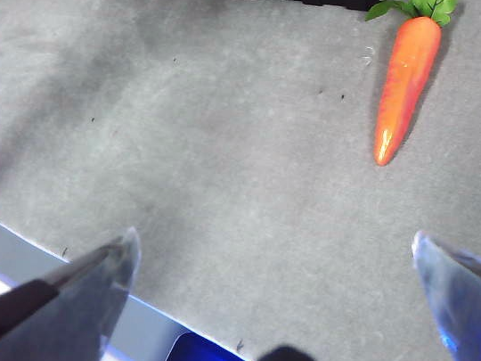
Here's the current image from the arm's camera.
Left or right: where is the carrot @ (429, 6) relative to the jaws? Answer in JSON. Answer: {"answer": "right"}
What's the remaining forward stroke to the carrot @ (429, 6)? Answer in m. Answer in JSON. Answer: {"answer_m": 0.291}
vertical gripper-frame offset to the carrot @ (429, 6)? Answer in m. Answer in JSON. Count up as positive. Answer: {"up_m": 0.074}
